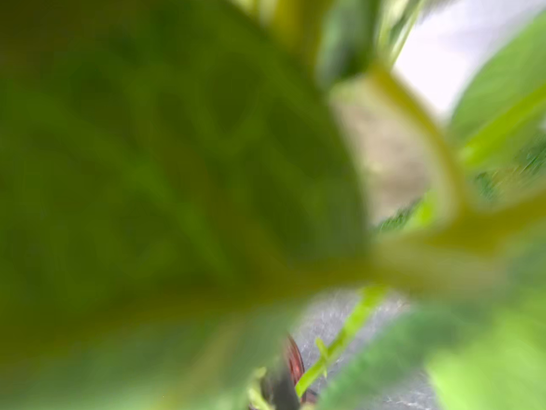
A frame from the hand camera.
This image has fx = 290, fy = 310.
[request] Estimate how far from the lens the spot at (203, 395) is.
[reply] That's 0.074m.
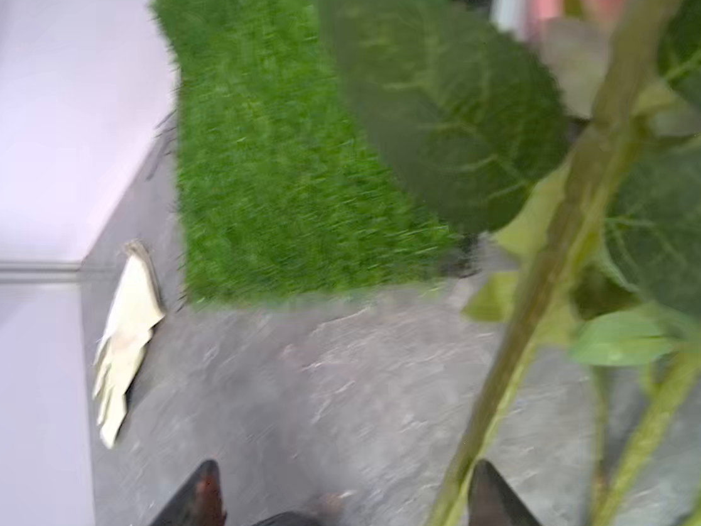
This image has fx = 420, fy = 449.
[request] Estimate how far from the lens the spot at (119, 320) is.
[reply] That's 0.569m.
